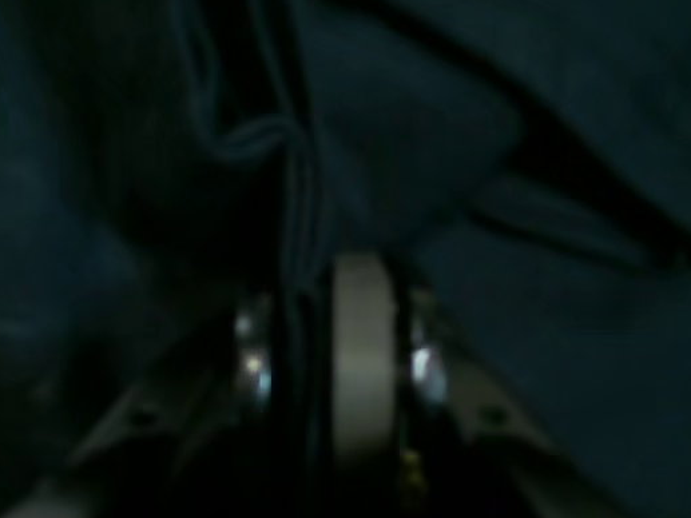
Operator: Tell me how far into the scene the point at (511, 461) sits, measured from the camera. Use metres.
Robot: 0.08
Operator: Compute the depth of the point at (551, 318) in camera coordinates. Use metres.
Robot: 0.13
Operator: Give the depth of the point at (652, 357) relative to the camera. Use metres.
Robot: 0.13
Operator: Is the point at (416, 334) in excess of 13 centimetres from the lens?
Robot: no
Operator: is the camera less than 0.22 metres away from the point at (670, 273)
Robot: yes
